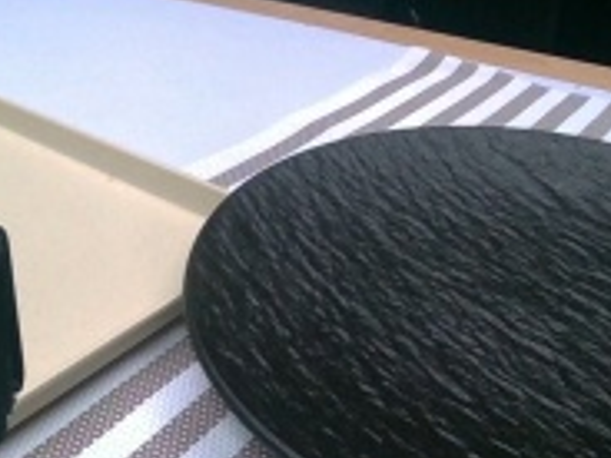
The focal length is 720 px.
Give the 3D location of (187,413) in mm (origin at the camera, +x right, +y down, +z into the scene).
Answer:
(-34, 53, 206)

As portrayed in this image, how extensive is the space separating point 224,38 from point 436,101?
0.18 m

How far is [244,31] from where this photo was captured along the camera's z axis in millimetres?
513

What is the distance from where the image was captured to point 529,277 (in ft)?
0.80

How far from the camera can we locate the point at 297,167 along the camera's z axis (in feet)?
0.94

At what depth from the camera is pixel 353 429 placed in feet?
0.59

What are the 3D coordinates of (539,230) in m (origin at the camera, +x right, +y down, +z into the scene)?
(0.085, 0.000, 0.266)

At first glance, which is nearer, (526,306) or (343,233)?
(526,306)

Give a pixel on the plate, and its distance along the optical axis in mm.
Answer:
[513,323], 225 mm

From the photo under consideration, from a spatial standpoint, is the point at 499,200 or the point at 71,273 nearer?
the point at 71,273

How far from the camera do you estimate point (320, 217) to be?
0.870ft

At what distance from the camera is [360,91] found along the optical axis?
416 mm

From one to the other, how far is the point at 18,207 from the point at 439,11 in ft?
6.20

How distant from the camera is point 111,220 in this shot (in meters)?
0.29

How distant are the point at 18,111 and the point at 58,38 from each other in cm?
16.9

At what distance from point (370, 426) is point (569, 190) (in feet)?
0.49

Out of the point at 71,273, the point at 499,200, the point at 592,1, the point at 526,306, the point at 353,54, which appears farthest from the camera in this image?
the point at 592,1

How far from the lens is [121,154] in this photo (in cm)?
31.9
